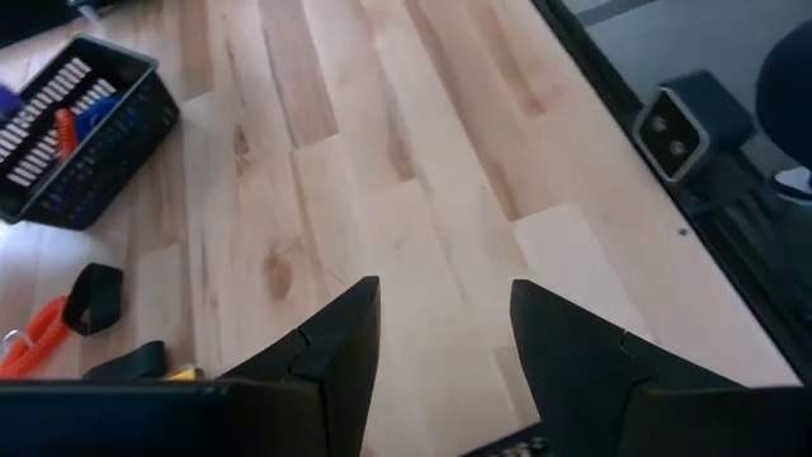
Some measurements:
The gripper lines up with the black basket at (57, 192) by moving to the left.
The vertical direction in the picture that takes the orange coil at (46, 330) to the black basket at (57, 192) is up.
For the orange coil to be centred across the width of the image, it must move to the right.
